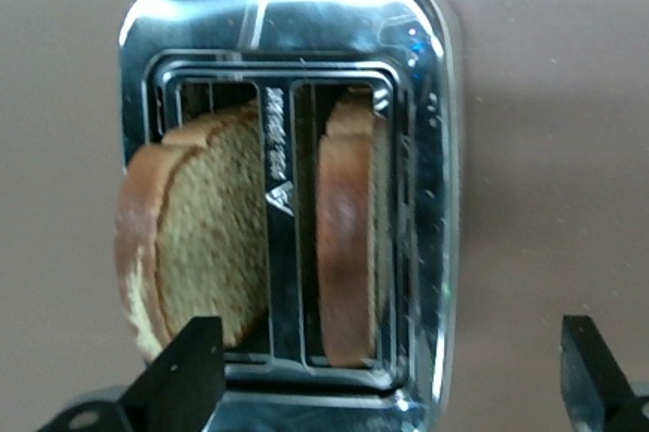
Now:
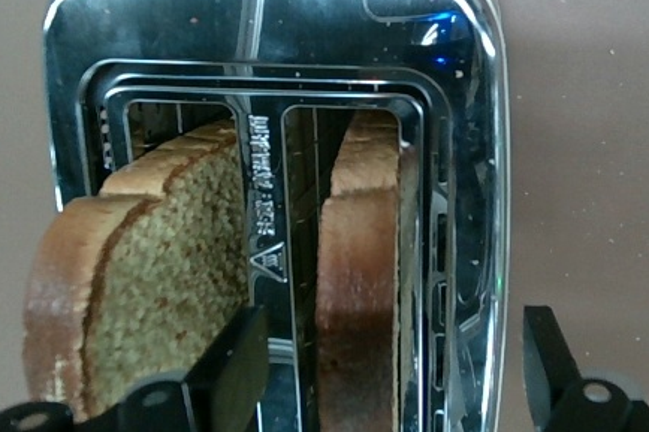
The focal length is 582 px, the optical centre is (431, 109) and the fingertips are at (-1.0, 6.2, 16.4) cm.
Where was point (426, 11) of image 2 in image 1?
[394, 14]
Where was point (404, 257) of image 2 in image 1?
[377, 186]
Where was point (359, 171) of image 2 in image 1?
[345, 122]
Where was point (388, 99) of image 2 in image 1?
[366, 77]
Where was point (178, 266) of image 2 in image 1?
[213, 200]
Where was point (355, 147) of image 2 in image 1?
[342, 109]
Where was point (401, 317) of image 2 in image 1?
[376, 236]
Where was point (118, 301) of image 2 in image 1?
[176, 214]
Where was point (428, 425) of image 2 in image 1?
[399, 328]
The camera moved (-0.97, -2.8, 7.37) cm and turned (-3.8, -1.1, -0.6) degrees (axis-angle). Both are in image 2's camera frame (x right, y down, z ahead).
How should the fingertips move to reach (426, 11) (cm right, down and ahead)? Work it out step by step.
Same point in image 1: (394, 14)
Lens distortion: small
Corrected for the turn = (394, 14) rotated by (3.8, 1.1, 0.6) degrees = (406, -26)
Disparity in y = -26 - 11 = -37 px
Pixels from centre = -26 - 109 = -135 px
Depth = (focal length · move down - pixels from centre · move ahead) / disparity = (582 · (-2.8) - (-135) · 7.37) / (-37) = (-1629.6 - (-994.95)) / (-37) = -634.65 / (-37) = 17.2 cm
Right of the camera = (x - centre x) · depth / focal length = (426 - 431) · 17.2 / 582 = -0.1 cm
Down from the camera = (y - centre y) · depth / focal length = (11 - 109) · 17.2 / 582 = -2.9 cm
Offset = (right, down, depth) - fingertips = (-0.1, -2.9, 17.2) - (-1.0, 6.2, 16.4) = (0.9, -9.1, 0.8) cm
Between the fingers? no
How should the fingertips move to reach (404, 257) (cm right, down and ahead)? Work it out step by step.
Same point in image 1: (377, 186)
Lens distortion: small
Corrected for the turn = (377, 186) rotated by (3.8, 1.1, 0.6) degrees = (388, 146)
Disparity in y = 146 - 257 = -111 px
Pixels from centre = 146 - 109 = 37 px
Depth = (focal length · move down - pixels from centre · move ahead) / disparity = (582 · (-2.8) - 37 · 7.37) / (-111) = (-1629.6 - 272.69) / (-111) = -1902.29 / (-111) = 17.1 cm
Right of the camera = (x - centre x) · depth / focal length = (404 - 431) · 17.1 / 582 = -0.8 cm
Down from the camera = (y - centre y) · depth / focal length = (257 - 109) · 17.1 / 582 = 4.3 cm
Offset = (right, down, depth) - fingertips = (-0.8, 4.3, 17.1) - (-1.0, 6.2, 16.4) = (0.2, -1.9, 0.7) cm
Between the fingers? maybe
